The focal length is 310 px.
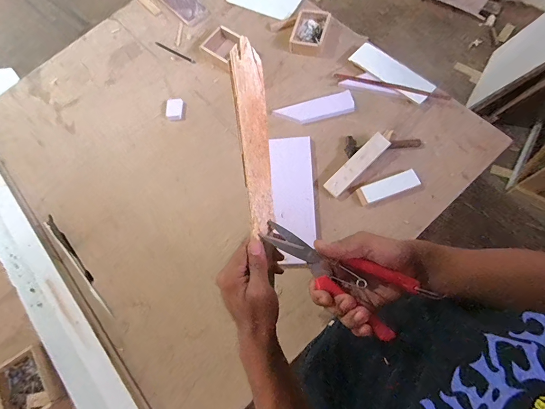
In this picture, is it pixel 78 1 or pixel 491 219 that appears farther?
pixel 78 1

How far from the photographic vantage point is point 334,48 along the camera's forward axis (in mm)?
906

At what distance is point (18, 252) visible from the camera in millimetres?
794

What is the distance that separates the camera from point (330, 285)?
34.9 cm

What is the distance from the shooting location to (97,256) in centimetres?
80.9

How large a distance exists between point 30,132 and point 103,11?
1.446 metres

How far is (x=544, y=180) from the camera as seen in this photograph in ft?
4.196

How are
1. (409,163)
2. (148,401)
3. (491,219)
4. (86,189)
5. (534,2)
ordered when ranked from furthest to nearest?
1. (534,2)
2. (491,219)
3. (86,189)
4. (409,163)
5. (148,401)

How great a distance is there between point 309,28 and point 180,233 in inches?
27.80

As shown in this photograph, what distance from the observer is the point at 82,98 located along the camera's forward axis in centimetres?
96.3

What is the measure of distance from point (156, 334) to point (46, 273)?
0.314 metres

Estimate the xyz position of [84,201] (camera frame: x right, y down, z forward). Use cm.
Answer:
(-51.9, -0.9, 86.2)

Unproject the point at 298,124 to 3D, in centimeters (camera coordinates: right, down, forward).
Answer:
(7.1, -22.2, 86.8)

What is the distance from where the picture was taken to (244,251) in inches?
15.10

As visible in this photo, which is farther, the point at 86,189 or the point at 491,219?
the point at 491,219

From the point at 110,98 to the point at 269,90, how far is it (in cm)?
49.0

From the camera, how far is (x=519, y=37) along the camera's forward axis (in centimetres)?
140.2

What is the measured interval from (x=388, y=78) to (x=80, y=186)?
2.948 feet

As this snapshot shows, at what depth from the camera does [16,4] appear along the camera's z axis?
198.8 cm

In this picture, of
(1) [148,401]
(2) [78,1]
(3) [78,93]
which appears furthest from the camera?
(2) [78,1]

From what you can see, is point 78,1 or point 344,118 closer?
point 344,118

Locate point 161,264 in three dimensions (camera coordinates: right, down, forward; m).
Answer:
(-0.280, 0.152, 0.784)

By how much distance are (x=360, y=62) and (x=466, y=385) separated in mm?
824
